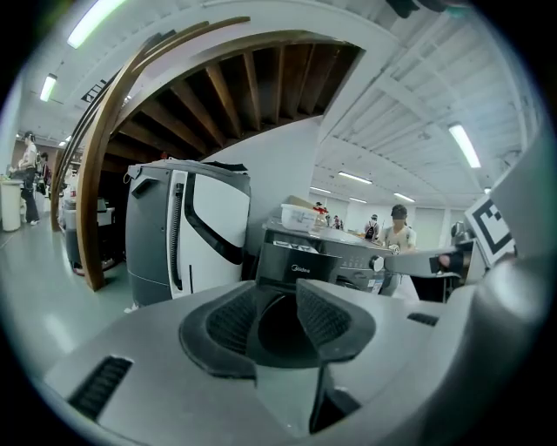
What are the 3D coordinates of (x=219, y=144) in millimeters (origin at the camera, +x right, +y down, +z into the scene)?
(-737, -979, 1462)

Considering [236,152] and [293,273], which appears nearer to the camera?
[293,273]

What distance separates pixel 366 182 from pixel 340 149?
6.213ft

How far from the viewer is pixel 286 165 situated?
71.32 inches

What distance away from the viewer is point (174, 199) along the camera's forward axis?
0.479 m

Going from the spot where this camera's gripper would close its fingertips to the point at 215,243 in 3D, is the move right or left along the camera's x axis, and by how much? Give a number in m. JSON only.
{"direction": "left", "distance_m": 0.293}

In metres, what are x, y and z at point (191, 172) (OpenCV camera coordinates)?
(-0.373, -0.207, 0.490)

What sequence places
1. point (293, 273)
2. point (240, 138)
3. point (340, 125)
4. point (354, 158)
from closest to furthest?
point (293, 273) < point (240, 138) < point (340, 125) < point (354, 158)

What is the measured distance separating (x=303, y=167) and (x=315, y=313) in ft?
6.639

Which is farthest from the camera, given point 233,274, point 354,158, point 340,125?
point 354,158

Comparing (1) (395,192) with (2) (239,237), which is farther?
(1) (395,192)

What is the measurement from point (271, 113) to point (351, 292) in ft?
6.210

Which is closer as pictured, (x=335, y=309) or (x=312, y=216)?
(x=335, y=309)

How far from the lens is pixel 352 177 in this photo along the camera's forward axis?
3.649 m

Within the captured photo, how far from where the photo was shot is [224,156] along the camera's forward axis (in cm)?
161.3

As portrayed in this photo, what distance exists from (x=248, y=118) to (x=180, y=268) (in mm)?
1648

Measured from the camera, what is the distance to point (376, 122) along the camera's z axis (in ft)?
5.027

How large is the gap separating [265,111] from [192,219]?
62.10 inches

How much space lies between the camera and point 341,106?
49.95 inches

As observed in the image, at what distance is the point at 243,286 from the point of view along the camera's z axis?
10.1cm

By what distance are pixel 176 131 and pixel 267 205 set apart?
140.5cm

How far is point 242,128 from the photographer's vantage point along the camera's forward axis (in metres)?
1.498

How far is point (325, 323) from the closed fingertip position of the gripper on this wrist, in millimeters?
47

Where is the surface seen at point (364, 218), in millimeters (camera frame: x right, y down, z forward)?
(3820, -104, 5158)

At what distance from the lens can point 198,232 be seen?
1.739 ft

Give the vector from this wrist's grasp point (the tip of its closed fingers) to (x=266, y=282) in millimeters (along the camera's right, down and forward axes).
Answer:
(-35, 106, 207)

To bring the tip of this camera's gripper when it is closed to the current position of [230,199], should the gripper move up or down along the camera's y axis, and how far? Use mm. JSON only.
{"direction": "up", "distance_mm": 149}
